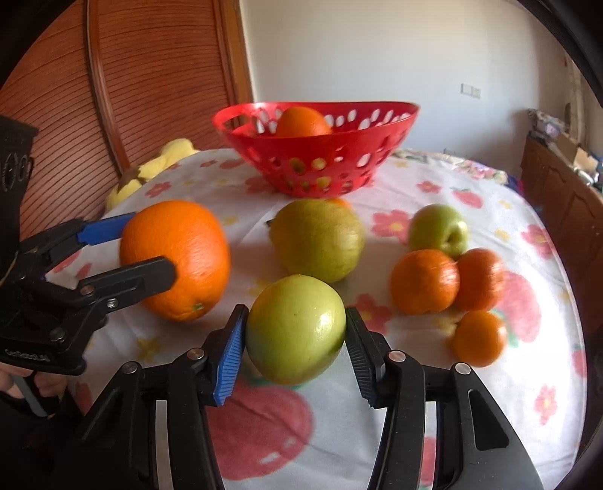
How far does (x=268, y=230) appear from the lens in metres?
0.223

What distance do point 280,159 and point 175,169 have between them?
329 mm

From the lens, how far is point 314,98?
172.7cm

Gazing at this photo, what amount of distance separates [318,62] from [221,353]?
2132mm

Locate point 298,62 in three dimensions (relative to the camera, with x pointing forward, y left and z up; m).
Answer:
(1.528, -0.031, 1.605)

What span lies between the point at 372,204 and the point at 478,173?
3.485 feet

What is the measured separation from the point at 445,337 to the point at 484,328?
3.3cm

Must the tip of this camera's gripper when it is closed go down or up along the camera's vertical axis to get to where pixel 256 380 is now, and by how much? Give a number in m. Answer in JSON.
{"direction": "down", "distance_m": 0.041}

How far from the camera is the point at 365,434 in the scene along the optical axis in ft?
0.291

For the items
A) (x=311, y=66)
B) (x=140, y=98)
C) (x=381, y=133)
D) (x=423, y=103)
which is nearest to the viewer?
(x=381, y=133)

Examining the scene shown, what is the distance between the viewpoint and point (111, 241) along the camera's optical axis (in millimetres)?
246

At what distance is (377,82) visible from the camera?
1.413 metres

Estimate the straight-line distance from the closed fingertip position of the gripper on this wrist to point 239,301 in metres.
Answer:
0.054

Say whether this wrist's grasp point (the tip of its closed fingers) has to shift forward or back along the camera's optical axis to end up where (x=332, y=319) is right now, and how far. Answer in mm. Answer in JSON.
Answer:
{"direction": "back", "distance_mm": 34}

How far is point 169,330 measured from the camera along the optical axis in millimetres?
148

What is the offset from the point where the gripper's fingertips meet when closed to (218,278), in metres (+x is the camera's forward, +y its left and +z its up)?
(0.003, 0.047, 0.019)

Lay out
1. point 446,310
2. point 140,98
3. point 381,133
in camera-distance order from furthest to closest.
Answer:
point 140,98
point 381,133
point 446,310

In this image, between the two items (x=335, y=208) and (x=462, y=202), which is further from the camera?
(x=462, y=202)

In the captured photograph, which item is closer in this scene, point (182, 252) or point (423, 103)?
point (182, 252)

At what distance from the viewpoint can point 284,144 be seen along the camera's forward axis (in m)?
0.174

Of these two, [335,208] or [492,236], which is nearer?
[335,208]

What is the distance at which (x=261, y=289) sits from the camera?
6.73 inches

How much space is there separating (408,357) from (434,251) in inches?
3.14

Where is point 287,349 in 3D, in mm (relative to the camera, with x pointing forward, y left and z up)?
(88, 3, -40)

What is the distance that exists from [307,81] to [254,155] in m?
1.980

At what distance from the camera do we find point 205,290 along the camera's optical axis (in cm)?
12.5

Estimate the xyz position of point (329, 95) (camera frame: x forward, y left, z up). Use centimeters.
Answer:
(165.4, -29.7, 131.3)
